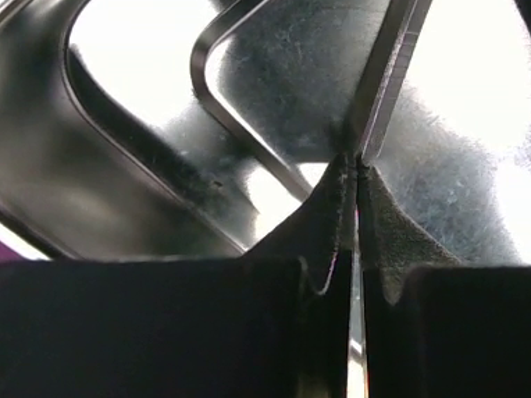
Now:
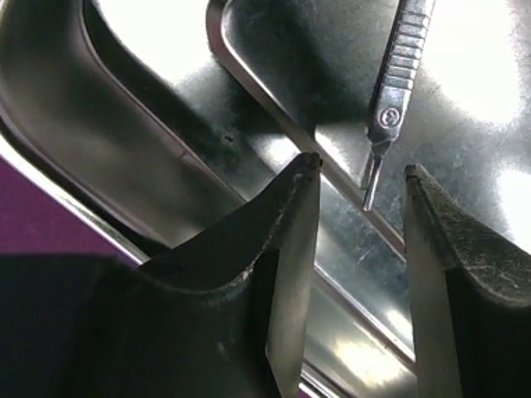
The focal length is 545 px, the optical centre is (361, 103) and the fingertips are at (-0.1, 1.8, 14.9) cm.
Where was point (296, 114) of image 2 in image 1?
[285, 157]
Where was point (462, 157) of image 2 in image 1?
[456, 194]
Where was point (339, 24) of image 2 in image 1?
[325, 66]
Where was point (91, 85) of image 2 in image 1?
[75, 140]
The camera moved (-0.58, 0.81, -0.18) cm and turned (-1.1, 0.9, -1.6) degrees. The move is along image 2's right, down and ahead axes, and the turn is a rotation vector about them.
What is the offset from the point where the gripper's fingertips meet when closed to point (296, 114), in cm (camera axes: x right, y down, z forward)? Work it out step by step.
In image 1: (285, 157)
Lens distortion: small
Corrected for the turn = (285, 157) rotated by (1.1, -0.9, 1.6) degrees = (275, 144)
Shift in y = 144 - 114 = 30 px
Pixels from centre = 144 - 103 = 41 px
Depth = (focal length · move down - pixels from centre · move ahead) / shift = (545 · 0.81 - 41 · (-0.18)) / 30 = (441.45 - (-7.38)) / 30 = 448.83 / 30 = 15.0 cm
Right of the camera = (x - centre x) · depth / focal length = (296 - 361) · 15.0 / 545 = -1.8 cm
Down from the camera = (y - centre y) · depth / focal length = (114 - 103) · 15.0 / 545 = 0.3 cm
Offset = (right, down, depth) - fingertips = (-1.8, 0.3, 15.0) - (-0.1, 1.8, 14.9) = (-1.7, -1.5, 0.1) cm
Between the fingers? maybe
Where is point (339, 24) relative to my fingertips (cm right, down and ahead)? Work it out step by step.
In image 1: (325, 66)
Lens distortion: small
Corrected for the turn = (325, 66) rotated by (1.1, -0.9, 1.6) degrees = (318, 54)
Shift in y = 54 - 24 = 30 px
Pixels from centre = 54 - 103 = -49 px
Depth = (focal length · move down - pixels from centre · move ahead) / shift = (545 · 0.81 - (-49) · (-0.18)) / 30 = (441.45 - 8.82) / 30 = 432.63 / 30 = 14.4 cm
Right of the camera = (x - centre x) · depth / focal length = (339 - 361) · 14.4 / 545 = -0.6 cm
Down from the camera = (y - centre y) · depth / focal length = (24 - 103) · 14.4 / 545 = -2.1 cm
Offset = (right, down, depth) - fingertips = (-0.6, -2.1, 14.4) - (-0.1, 1.8, 14.9) = (-0.5, -3.9, -0.5) cm
Between the fingers? no
